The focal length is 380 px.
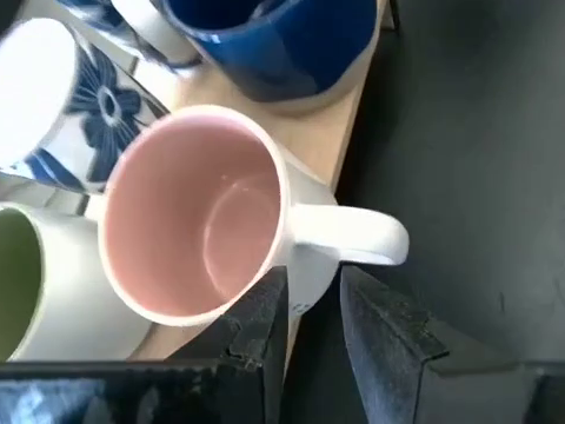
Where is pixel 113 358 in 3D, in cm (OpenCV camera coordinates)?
(-10.6, 9.2, 23.6)

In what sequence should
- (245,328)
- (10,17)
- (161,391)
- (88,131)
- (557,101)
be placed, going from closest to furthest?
(161,391), (245,328), (88,131), (557,101), (10,17)

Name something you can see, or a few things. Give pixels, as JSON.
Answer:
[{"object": "pink-inside mug", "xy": [195, 212]}]

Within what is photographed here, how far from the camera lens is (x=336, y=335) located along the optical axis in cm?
25.7

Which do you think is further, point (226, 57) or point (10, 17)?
point (10, 17)

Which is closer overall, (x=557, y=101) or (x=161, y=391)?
(x=161, y=391)

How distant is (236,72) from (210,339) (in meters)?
0.18

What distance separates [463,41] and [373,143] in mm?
93

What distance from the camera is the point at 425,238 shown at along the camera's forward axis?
24.8 cm

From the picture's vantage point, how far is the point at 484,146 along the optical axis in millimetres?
246

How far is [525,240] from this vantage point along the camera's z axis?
0.739ft

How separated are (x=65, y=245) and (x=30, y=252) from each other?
75 millimetres

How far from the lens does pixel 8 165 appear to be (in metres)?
0.18

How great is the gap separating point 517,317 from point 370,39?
182 millimetres

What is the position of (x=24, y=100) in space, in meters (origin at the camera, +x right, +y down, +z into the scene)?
(-0.129, -0.056, 0.188)

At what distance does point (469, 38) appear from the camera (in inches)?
10.46

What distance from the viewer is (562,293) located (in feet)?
0.70

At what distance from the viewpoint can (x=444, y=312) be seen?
23.4 centimetres
